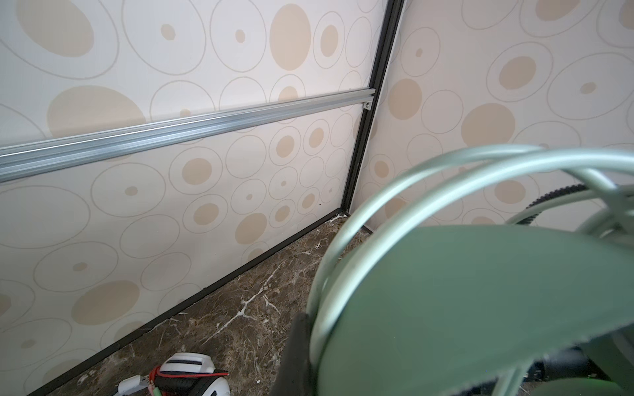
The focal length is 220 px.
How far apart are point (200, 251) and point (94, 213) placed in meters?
0.234

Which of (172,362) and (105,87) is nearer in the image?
(105,87)

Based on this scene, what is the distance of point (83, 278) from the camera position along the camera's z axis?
15.93 inches

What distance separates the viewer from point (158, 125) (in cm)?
34.6

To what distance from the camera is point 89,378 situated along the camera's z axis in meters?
0.439

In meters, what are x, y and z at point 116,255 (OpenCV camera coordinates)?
(-0.381, 0.104, 0.426)

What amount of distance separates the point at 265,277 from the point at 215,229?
19.6 cm

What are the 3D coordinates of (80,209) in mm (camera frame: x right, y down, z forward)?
(-372, 17, 353)

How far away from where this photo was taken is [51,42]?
25.5 cm

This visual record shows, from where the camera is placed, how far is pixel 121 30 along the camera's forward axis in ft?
0.940

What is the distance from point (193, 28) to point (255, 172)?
290 mm

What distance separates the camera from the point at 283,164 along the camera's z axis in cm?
61.0

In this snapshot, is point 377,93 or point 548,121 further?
point 377,93

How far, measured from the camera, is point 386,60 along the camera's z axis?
2.080 ft

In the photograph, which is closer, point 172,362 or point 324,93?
point 172,362

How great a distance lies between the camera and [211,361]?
1.434 ft

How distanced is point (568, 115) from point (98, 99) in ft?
2.641

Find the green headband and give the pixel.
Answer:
(463, 291)
